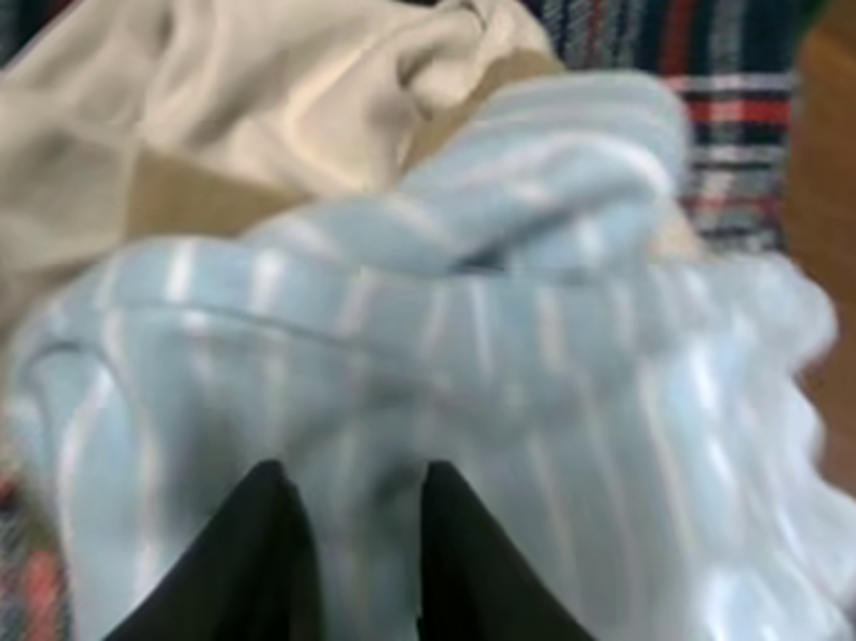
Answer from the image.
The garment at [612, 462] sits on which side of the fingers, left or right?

Right.

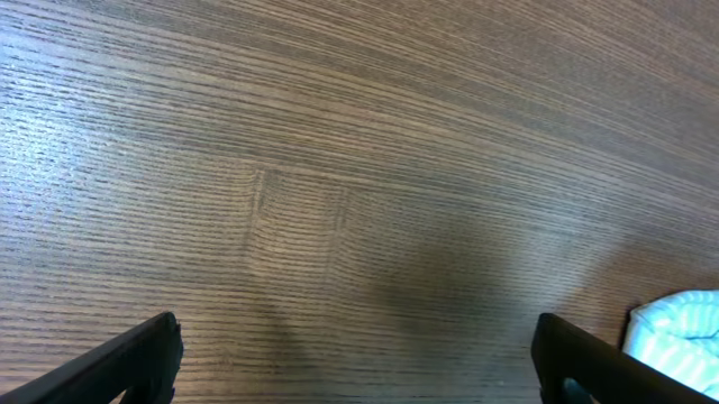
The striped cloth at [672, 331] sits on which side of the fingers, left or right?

Right.

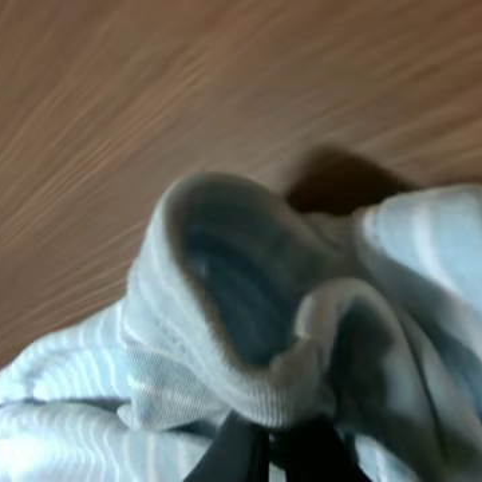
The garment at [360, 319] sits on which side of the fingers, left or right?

Right.

